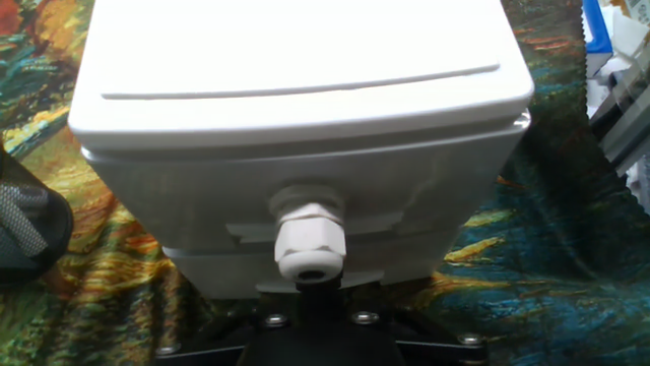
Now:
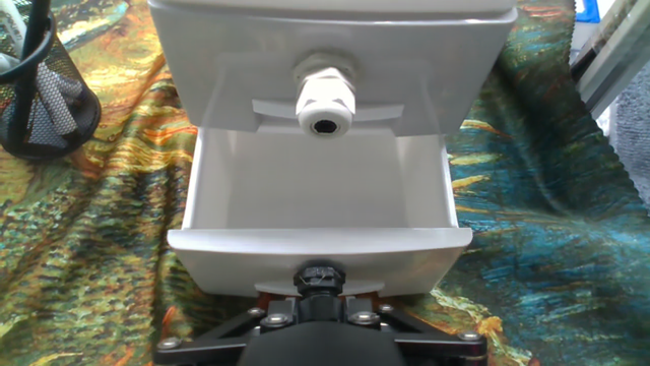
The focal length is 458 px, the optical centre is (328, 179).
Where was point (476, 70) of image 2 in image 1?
[484, 177]
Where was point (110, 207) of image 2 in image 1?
[92, 340]
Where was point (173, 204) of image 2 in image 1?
[159, 324]
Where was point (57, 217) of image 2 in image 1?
[33, 355]
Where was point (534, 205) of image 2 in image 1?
[557, 269]
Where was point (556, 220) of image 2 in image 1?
[583, 287]
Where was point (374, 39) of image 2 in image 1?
[359, 167]
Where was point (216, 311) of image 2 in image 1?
out of view
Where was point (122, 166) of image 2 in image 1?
[103, 288]
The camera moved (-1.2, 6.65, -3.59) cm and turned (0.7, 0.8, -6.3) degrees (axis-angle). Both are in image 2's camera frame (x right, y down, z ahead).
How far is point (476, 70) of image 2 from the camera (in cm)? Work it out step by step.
In image 1: (484, 177)
Lens distortion: small
Corrected for the turn = (484, 177) rotated by (-0.7, -0.8, 6.3) degrees = (476, 199)
Disparity in y = 199 - 70 = 129 px
Pixels from centre = 199 - 179 = 20 px
Depth = (focal length · move down - pixels from centre · move ahead) / disparity = (458 · 6.65 - 20 · (-3.59)) / 129 = (3045.7 - (-71.8)) / 129 = 3117.5 / 129 = 24.2 cm
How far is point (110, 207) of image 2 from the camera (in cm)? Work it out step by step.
In image 1: (92, 340)
Lens distortion: small
Corrected for the turn = (92, 340) rotated by (-0.7, -0.8, 6.3) degrees = (66, 320)
Disparity in y = 320 - 207 = 113 px
Pixels from centre = 320 - 179 = 141 px
Depth = (focal length · move down - pixels from centre · move ahead) / disparity = (458 · 6.65 - 141 · (-3.59)) / 113 = (3045.7 - (-506.19)) / 113 = 3551.89 / 113 = 31.4 cm
